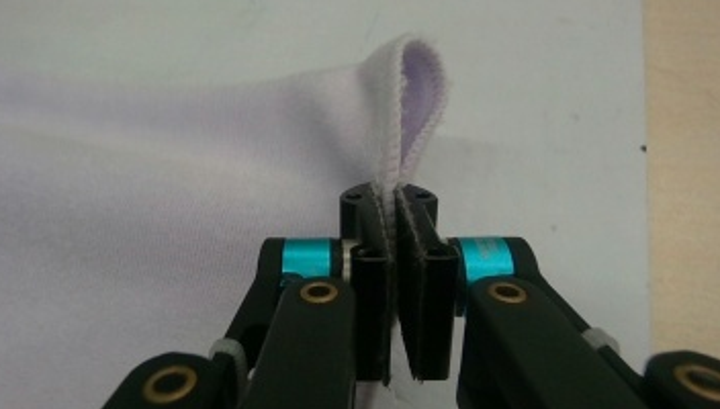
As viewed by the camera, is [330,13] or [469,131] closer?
[469,131]

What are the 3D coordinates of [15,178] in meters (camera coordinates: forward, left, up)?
(0.197, 0.159, 0.012)

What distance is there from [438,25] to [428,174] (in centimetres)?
9.8

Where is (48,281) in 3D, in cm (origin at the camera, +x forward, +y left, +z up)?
(16.7, 12.2, -3.0)

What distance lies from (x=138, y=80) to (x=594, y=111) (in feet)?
0.734

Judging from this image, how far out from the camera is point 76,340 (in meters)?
0.151

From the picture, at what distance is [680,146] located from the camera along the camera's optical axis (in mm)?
189

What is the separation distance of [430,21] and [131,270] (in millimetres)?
183

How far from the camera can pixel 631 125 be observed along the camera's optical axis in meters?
0.174

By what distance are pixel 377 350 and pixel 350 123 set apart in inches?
3.89

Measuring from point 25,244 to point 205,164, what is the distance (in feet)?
0.279

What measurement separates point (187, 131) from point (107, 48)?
129 mm

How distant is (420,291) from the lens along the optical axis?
81 millimetres

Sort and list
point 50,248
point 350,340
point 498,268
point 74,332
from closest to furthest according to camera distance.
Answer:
point 350,340
point 498,268
point 74,332
point 50,248

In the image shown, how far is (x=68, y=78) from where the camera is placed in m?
0.245

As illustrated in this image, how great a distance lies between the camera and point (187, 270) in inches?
6.27

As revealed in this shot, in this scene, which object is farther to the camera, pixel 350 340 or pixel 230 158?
pixel 230 158

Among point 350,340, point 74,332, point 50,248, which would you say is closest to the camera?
point 350,340

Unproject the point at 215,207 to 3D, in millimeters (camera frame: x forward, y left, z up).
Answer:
(165, 54, -1)

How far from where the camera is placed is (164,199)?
17.1cm

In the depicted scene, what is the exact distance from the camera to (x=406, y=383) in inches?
4.56

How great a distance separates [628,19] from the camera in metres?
0.211

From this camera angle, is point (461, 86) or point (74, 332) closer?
point (74, 332)
